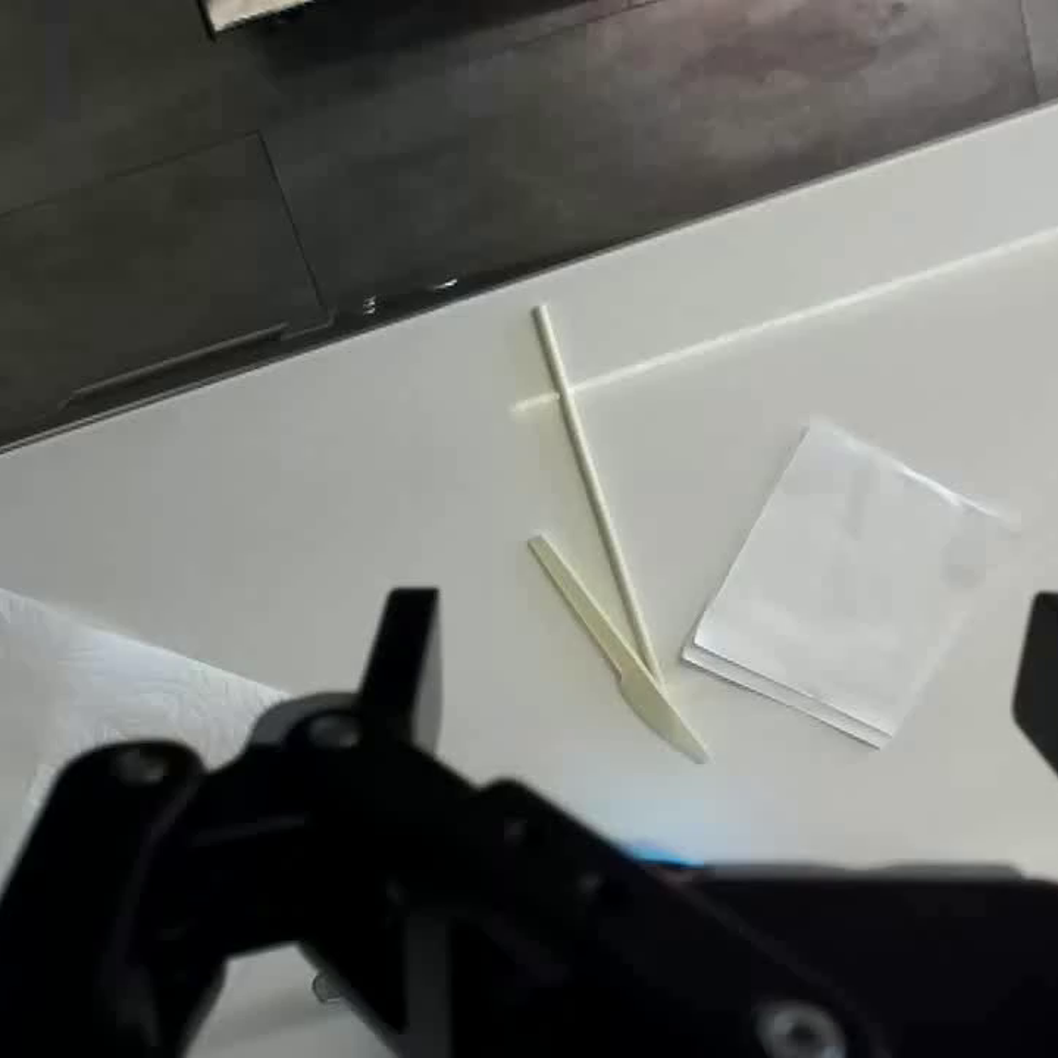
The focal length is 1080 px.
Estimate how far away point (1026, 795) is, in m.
0.573
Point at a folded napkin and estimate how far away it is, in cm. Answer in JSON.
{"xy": [845, 579], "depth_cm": 53.5}
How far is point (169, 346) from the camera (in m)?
1.316
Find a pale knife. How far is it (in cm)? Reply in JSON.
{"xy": [616, 648], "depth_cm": 53.1}
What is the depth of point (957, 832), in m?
0.576
